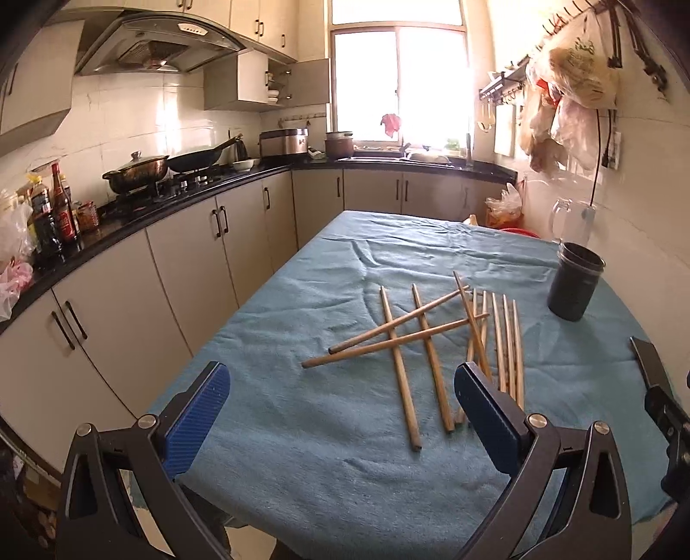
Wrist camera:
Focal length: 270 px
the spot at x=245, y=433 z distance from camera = 18.4 centimetres
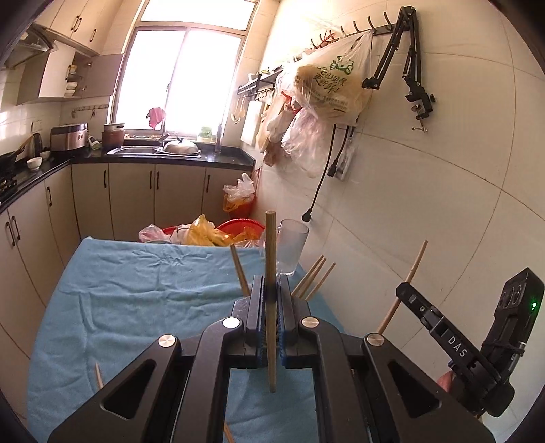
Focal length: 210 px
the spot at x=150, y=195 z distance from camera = 131.0 centimetres
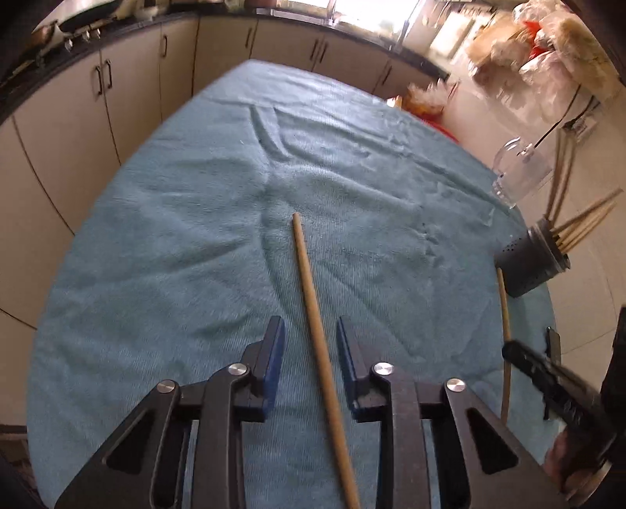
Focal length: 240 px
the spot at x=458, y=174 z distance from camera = 35.1 centimetres
